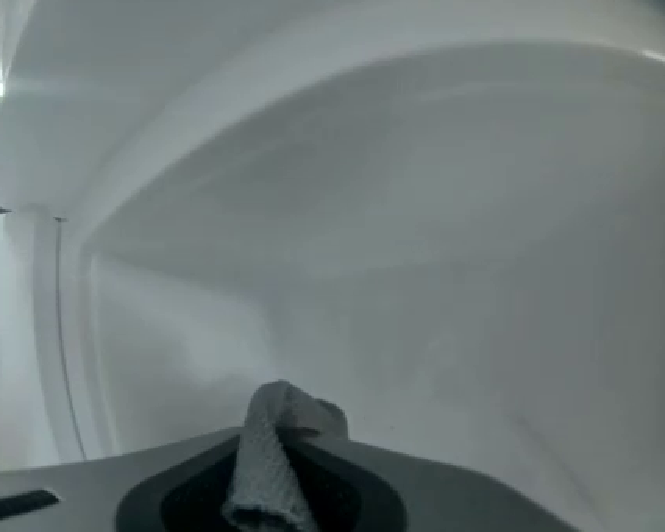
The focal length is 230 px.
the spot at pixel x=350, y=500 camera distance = 5 cm
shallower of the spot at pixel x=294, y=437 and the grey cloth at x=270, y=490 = the grey cloth at x=270, y=490
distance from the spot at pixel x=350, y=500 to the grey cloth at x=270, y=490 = 3 cm
